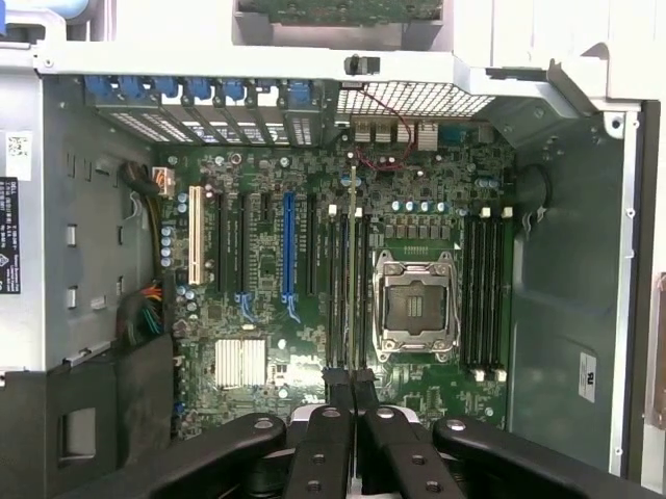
Question: What distance separates point (122, 421) from the camera? A rough figure will do. Tell me briefly.
Answer: Close to 264 millimetres.

Question: Say which is nearer to the lens: point (617, 369) or point (322, 342). Answer in a sentence.
Answer: The closer one is point (617, 369).

Question: Estimate the true distance between point (195, 390) and point (240, 298). A rough figure will do. Tell me briefly.
Answer: Roughly 99 millimetres in a straight line.

Question: Which one is closer to the lens, point (596, 338) or point (195, 390), in this image? Answer in a sentence.
Answer: The nearer one is point (596, 338).

